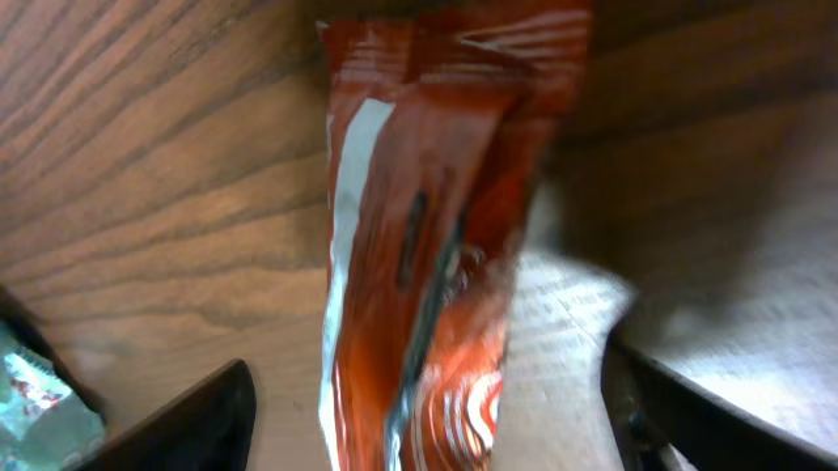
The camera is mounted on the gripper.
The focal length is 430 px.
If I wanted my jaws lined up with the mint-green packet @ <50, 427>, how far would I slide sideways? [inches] left 7.5
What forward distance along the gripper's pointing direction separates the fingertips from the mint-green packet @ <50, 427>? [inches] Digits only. 3.4
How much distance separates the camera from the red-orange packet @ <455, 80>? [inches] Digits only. 3.0
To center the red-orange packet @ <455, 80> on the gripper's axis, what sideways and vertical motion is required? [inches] right 0.3 / up 2.5
